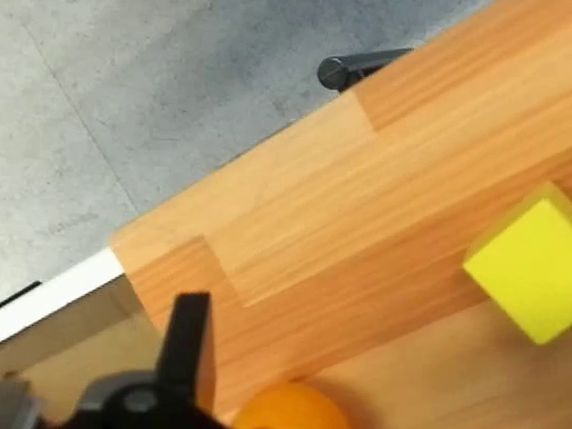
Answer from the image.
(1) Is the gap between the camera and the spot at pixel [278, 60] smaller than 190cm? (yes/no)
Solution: Yes
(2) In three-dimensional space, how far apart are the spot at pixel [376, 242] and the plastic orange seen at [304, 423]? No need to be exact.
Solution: 6cm
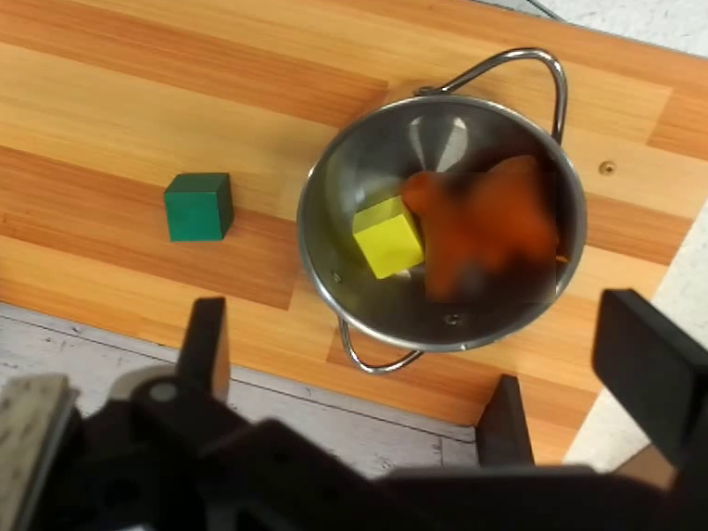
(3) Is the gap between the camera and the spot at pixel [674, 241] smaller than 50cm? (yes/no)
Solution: Yes
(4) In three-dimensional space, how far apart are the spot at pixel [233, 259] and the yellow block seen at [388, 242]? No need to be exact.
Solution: 10cm
